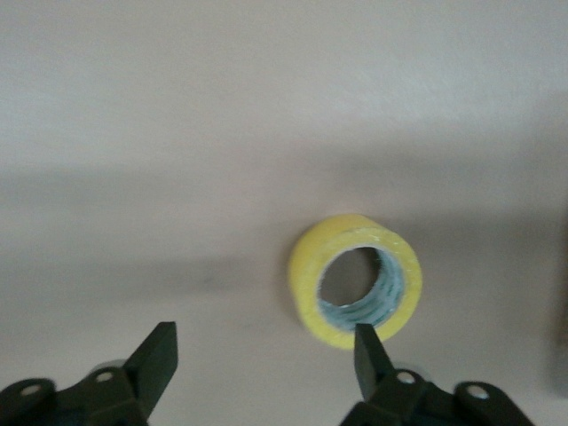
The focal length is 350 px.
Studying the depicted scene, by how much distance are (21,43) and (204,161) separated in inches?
6.12

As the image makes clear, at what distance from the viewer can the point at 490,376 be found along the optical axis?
0.382m

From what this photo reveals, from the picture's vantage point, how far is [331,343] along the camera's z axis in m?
0.295

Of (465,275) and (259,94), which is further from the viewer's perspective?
(465,275)

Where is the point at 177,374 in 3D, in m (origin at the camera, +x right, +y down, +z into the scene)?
(-0.104, 0.151, 0.327)

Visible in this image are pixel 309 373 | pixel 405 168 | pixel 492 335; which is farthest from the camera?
pixel 492 335

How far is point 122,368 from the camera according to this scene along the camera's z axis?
11.4cm

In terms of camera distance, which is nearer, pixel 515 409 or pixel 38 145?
pixel 515 409

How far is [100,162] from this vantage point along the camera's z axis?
278 mm

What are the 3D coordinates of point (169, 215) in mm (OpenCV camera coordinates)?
(-101, -1, 294)

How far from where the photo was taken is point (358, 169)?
1.017 feet

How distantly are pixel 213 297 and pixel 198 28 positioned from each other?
0.744ft

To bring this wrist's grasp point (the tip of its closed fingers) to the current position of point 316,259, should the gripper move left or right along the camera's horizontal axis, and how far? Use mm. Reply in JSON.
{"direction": "right", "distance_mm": 34}

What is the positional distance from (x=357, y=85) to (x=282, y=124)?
2.86 inches

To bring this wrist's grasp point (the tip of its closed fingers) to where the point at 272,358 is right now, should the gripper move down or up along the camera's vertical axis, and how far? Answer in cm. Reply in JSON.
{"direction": "down", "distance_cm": 7.7}

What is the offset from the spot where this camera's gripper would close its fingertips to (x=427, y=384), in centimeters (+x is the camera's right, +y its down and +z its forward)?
(5.4, -1.0, -5.8)

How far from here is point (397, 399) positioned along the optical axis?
9.7 cm

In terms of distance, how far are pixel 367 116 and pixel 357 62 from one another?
4.6 cm

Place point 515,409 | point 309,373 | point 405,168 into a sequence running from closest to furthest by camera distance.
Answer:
point 515,409 → point 405,168 → point 309,373

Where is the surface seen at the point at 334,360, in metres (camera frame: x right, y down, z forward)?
(0.048, 0.146, 0.348)

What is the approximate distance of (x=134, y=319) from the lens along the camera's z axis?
1.015 feet

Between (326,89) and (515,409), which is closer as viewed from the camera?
(515,409)

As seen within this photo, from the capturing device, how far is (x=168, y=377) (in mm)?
144

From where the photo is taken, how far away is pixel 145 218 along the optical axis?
0.958 feet

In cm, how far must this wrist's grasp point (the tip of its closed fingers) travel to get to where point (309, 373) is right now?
20.9

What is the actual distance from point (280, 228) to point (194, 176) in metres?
0.088

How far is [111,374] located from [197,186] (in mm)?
200
